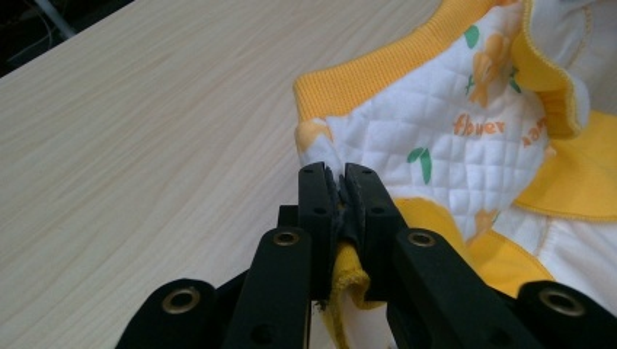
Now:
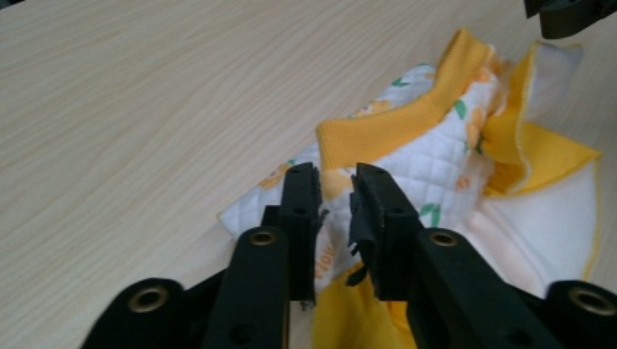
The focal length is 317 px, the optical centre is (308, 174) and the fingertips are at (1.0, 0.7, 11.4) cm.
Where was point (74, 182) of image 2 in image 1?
[142, 220]
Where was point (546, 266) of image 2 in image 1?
out of view
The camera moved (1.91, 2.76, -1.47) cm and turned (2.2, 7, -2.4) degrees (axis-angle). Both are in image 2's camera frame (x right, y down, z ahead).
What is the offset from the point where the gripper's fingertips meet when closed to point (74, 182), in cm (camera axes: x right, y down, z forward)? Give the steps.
In image 1: (142, 220)
Lens distortion: small
Corrected for the turn = (142, 220) rotated by (-2.2, -7, 2.4) degrees = (85, 228)
Parallax in y = 228 − 182 = 46 px
Pixels from centre = 228 − 174 = 54 px
Depth = (focal length × move down − pixels from centre × move ahead) ÷ parallax = (317 × 2.76 − 54 × (-1.47)) ÷ 46 = (874.92 − (-79.38)) ÷ 46 = 954.3 ÷ 46 = 20.7 cm
Right of the camera = (x − centre x) × depth ÷ focal length = (74 − 308) × 20.7 ÷ 317 = -15.3 cm
Down from the camera = (y − centre y) × depth ÷ focal length = (182 − 174) × 20.7 ÷ 317 = 0.5 cm
Offset = (right, down, depth) − fingertips = (-15.3, 0.5, 20.7) − (1.0, 0.7, 11.4) = (-16.3, -0.2, 9.3) cm
If I closed now, would that point be between the fingertips? no
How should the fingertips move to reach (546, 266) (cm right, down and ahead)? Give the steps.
In image 1: out of view, so can't triangulate
Estimated depth ≈ 18.6 cm
Right of the camera ≈ 14.1 cm
Down from the camera ≈ 5.5 cm
Offset = (right, down, depth) − fingertips = (14.1, 5.5, 18.6) − (1.0, 0.7, 11.4) = (13.1, 4.8, 7.2) cm
If I closed now, would that point be between the fingertips? no
